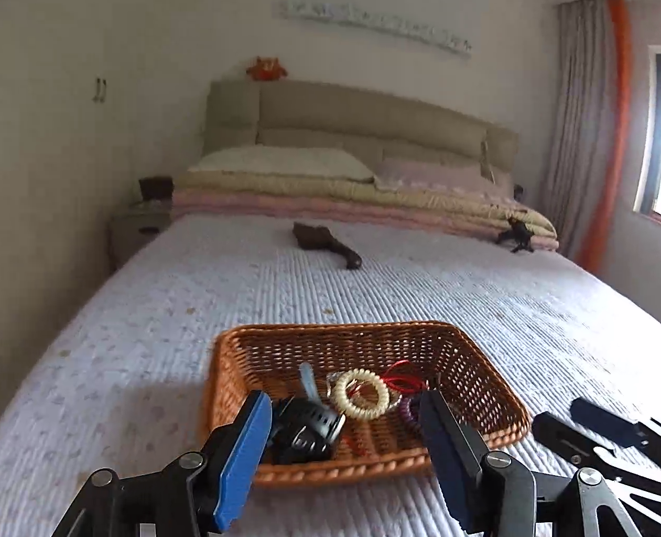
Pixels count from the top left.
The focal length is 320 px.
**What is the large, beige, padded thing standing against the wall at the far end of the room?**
a bed headboard

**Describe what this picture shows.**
A brown woven basket holding hair ties and other small items sits on a bed with a pale quilted cover, with dark gripper parts in the foreground and folded bedding and a padded headboard behind.

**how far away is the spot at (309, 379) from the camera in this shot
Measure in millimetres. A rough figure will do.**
~325 mm

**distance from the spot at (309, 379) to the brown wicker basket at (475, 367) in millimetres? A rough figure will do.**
~184 mm

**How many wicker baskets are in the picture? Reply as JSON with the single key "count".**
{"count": 1}

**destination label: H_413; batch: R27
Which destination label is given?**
H_413

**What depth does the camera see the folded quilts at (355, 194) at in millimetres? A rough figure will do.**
~1187 mm

